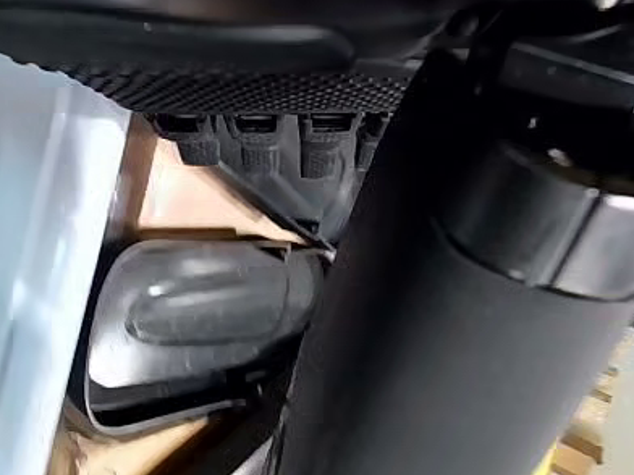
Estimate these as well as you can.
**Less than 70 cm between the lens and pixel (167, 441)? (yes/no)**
yes

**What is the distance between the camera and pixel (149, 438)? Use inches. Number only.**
14.4

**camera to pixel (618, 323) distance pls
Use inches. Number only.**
2.9

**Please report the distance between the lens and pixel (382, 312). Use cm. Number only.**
7.9

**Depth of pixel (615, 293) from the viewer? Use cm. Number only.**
6.9

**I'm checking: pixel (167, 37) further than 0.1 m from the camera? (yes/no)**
no

